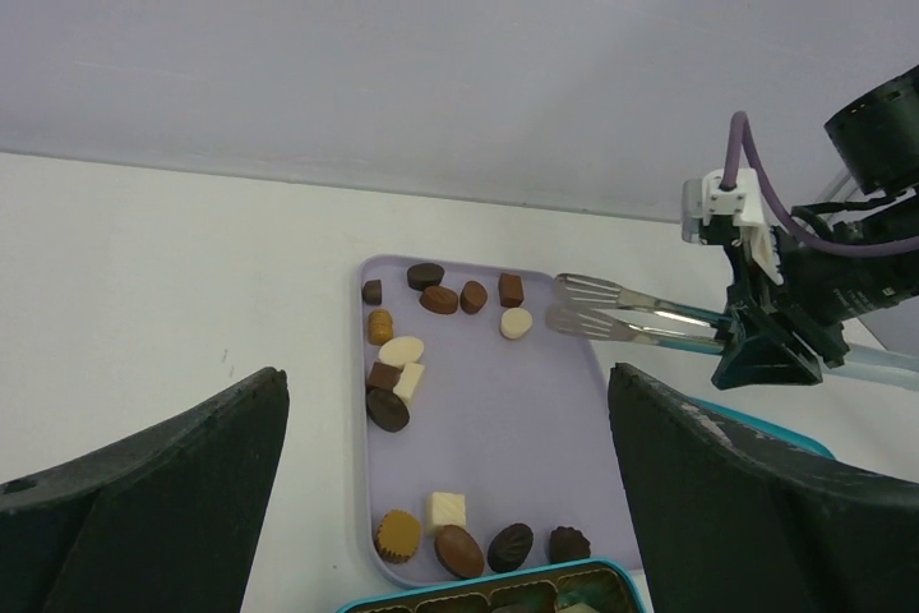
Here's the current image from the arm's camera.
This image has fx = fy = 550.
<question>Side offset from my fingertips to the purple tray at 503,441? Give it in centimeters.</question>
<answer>right: 4.2</answer>
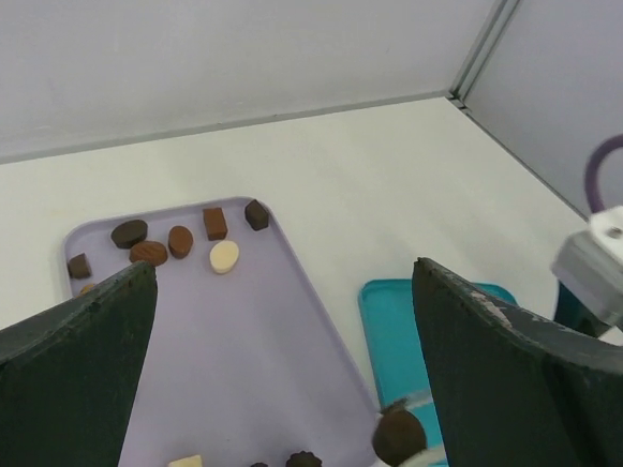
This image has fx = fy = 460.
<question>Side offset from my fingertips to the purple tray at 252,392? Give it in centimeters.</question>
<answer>left: 2.9</answer>
